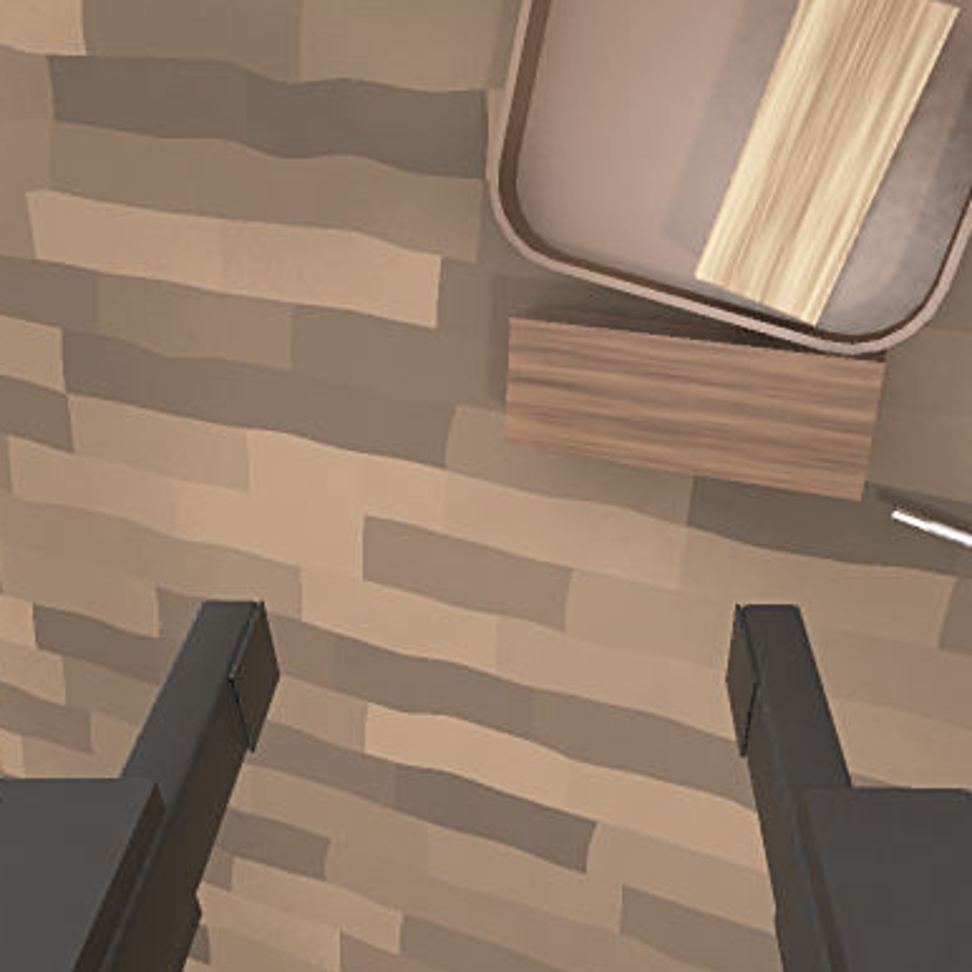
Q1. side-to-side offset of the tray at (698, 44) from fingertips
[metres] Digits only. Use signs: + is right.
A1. +0.045

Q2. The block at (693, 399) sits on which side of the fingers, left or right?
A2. right

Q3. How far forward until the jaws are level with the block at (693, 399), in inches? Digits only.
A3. 4.8

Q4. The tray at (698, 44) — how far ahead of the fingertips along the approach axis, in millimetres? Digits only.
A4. 166

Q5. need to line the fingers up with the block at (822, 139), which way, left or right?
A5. right

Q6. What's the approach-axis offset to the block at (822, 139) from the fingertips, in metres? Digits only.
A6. 0.127

